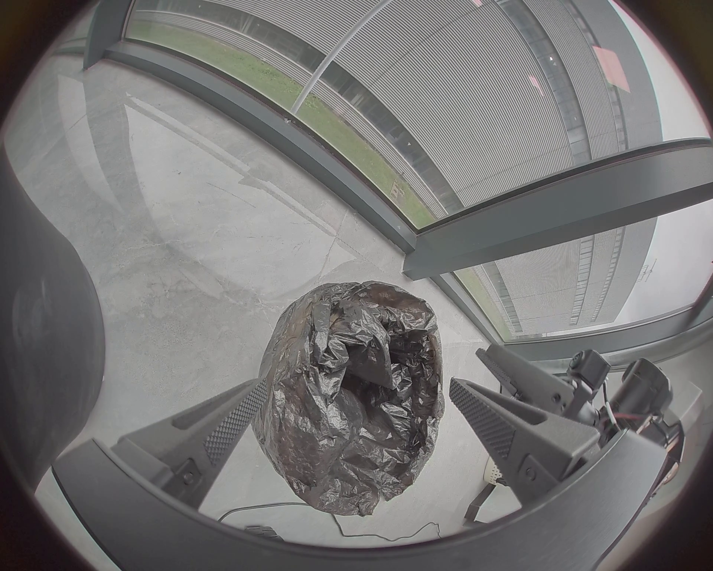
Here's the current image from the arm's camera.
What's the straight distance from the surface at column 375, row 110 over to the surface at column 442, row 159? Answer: About 8.1 in apart.
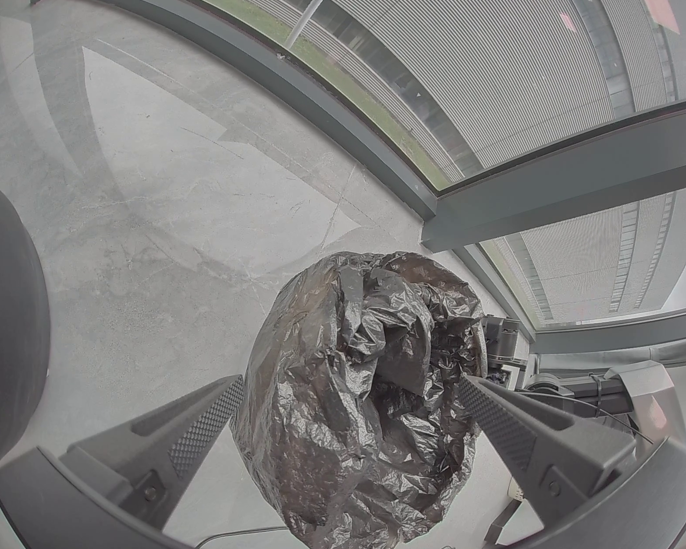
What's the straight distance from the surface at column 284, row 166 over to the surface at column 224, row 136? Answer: About 4.6 in apart.
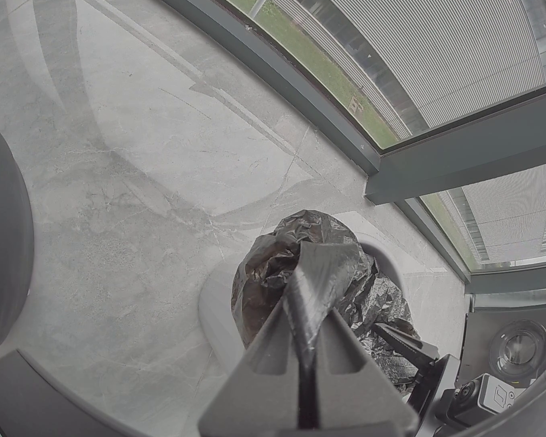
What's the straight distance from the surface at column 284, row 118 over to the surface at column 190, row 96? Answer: About 8.5 in apart.
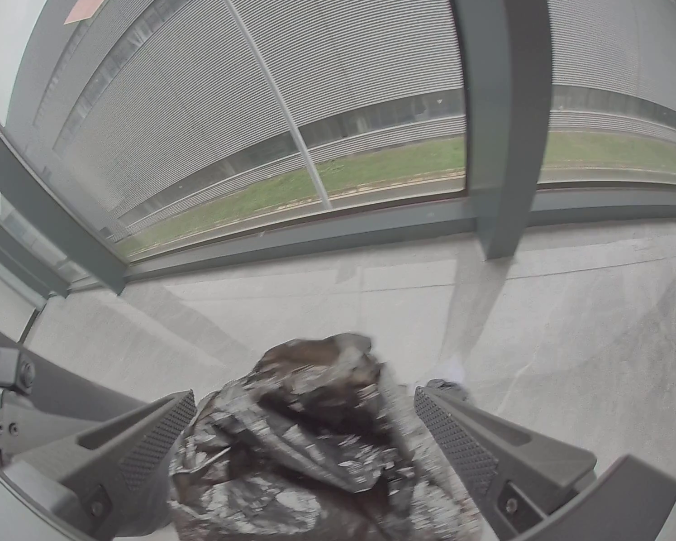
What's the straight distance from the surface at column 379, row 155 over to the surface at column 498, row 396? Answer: About 18.8 in apart.
